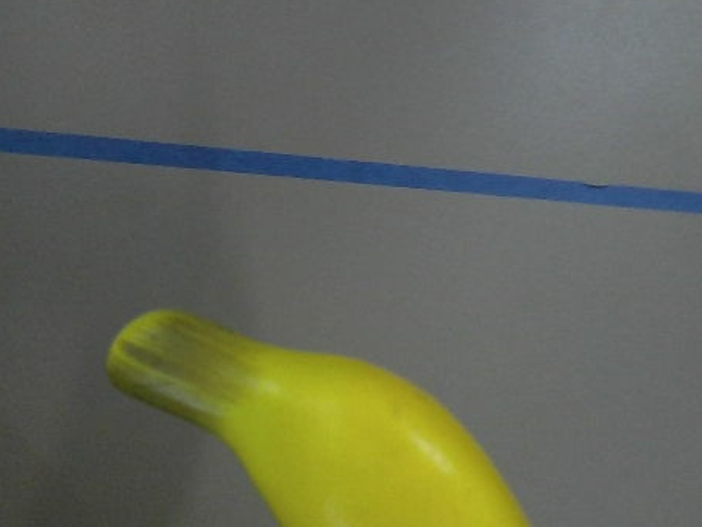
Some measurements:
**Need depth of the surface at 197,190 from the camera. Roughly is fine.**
313 millimeters

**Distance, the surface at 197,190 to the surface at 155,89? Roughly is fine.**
47 millimeters

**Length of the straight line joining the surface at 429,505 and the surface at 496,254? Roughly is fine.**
201 millimeters

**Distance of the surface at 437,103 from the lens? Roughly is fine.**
325 millimeters

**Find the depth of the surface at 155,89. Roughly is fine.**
318 millimeters

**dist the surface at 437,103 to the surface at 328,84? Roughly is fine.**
49 millimeters

